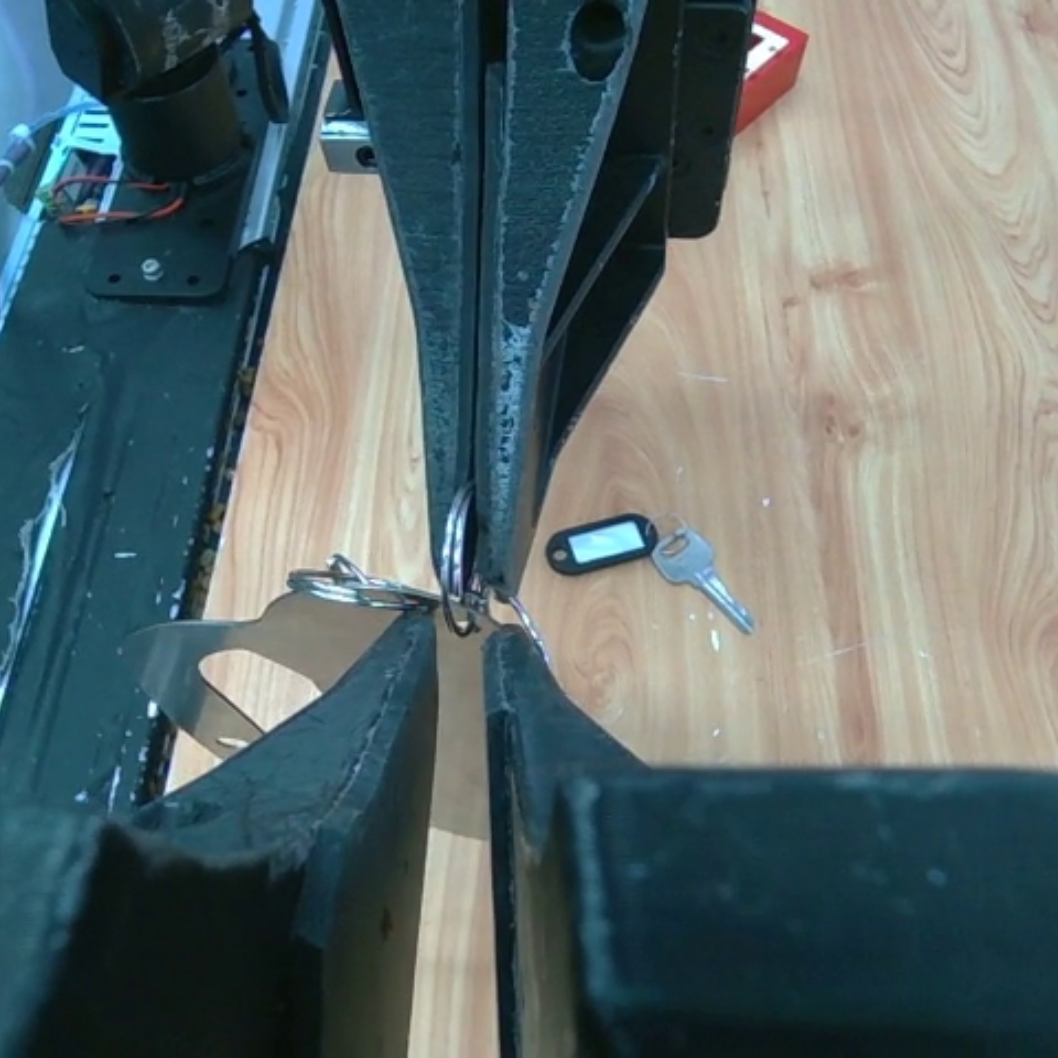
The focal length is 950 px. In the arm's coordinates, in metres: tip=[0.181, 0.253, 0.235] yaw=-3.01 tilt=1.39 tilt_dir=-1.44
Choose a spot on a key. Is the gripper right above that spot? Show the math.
Key: at (684, 556)
Where the gripper would land: (466, 874)
Gap right in the picture ≈ 0.090 m
Gap up in the picture ≈ 0.128 m
Picture right, in the arm's axes = (cos(yaw), sin(yaw)) = (cos(-3.01), sin(-3.01)) = (-0.991, -0.131)
Picture up, in the arm's axes = (-sin(yaw), cos(yaw)) = (0.131, -0.991)
Move = gap right × picture right + gap up × picture up = 0.090 × (-0.991, -0.131) + 0.128 × (0.131, -0.991) = (-0.072, -0.139) m
New position = tip + move = (0.181, 0.253) + (-0.072, -0.139) = (0.109, 0.114) m
Length of the move = √((-0.072)² + (-0.139)²) = 0.157 m
Lined up (within 0.02 m)? 0.157 ≥ 0.02, so no
